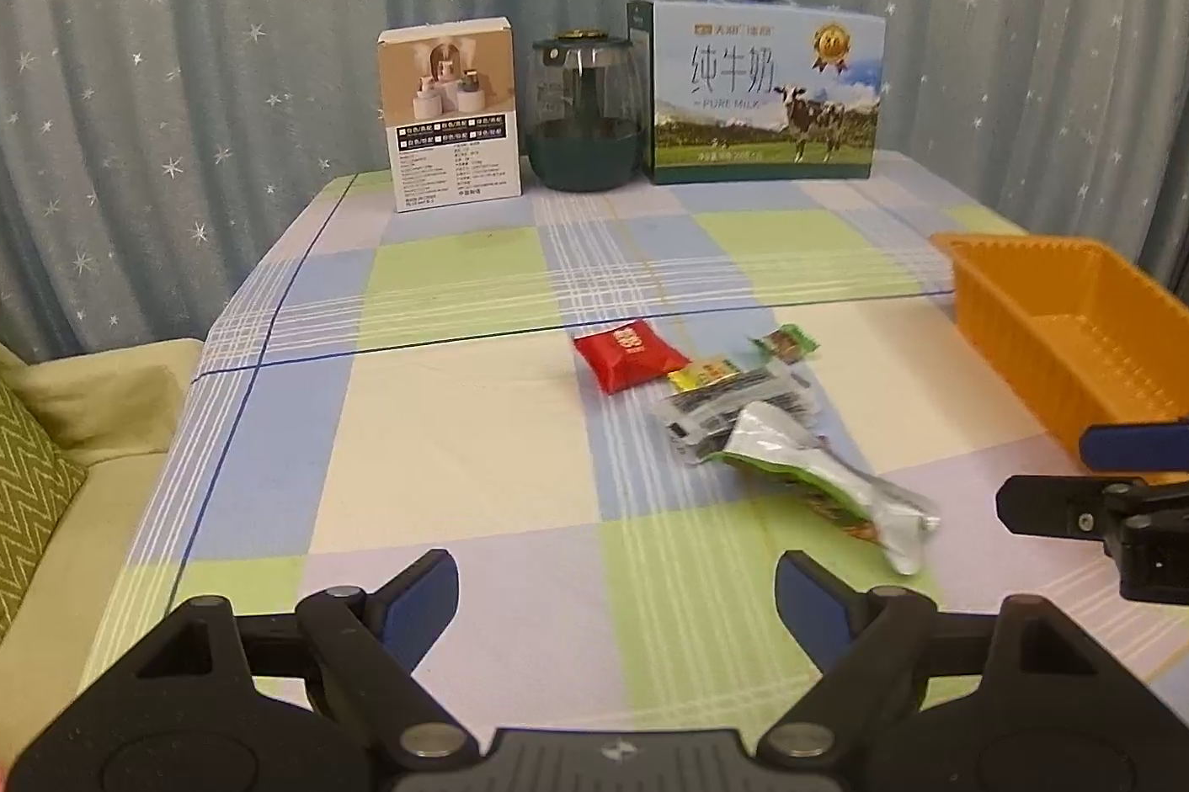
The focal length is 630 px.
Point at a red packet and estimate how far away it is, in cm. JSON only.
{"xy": [629, 356], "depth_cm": 36.7}
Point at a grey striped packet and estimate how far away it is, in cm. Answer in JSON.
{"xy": [736, 404], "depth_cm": 33.2}
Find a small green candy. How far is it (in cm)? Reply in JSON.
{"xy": [786, 345], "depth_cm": 39.5}
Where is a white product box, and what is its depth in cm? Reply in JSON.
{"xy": [451, 114], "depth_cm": 56.4}
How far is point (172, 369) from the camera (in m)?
0.74
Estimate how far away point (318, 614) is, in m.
0.09
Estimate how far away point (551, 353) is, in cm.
40.8
